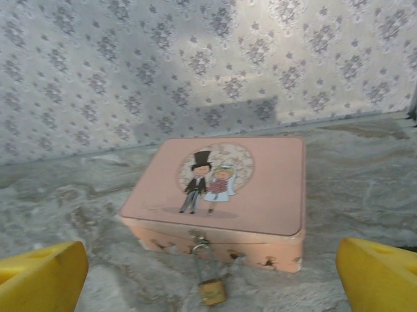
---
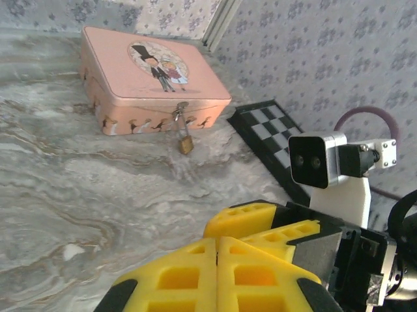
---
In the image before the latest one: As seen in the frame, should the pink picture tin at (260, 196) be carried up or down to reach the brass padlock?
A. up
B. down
B
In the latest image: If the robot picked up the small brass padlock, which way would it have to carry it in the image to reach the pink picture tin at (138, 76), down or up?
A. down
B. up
B
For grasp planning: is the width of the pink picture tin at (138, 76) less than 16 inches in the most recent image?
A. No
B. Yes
B
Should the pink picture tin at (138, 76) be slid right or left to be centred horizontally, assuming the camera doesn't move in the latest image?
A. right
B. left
A
